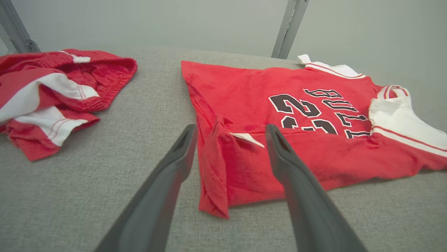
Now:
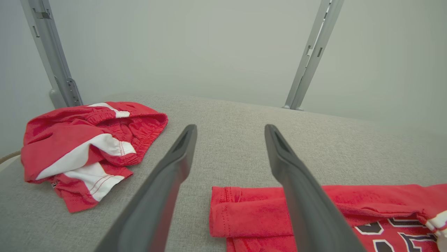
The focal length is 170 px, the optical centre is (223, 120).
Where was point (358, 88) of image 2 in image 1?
[345, 37]
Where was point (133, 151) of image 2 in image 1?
[96, 95]
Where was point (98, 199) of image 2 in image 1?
[59, 144]
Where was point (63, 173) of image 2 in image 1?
[13, 118]
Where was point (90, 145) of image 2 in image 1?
[41, 85]
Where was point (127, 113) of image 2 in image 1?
[88, 58]
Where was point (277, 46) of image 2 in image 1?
out of view
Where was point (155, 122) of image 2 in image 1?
[123, 69]
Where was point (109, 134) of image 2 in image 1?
[63, 74]
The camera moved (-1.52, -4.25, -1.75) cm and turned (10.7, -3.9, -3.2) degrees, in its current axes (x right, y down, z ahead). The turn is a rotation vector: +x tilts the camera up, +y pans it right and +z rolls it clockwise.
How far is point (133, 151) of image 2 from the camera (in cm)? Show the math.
Match in image 1: (96, 95)
Lens distortion: small
Corrected for the turn = (96, 95) rotated by (-10.7, 3.9, 3.2) degrees = (115, 121)
Shift in y = 121 - 151 = -30 px
Pixels from centre = 121 - 120 = 1 px
Depth = (focal length * move down - pixels from centre * move ahead) / shift = (170 * (-4.25) - 1 * (-1.75)) / (-30) = (-722.5 - (-1.75)) / (-30) = -720.75 / (-30) = 24.0 cm
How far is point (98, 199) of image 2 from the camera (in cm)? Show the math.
Match in image 1: (59, 144)
Lens distortion: too large to triangulate
Estimated depth ~ 18.5 cm
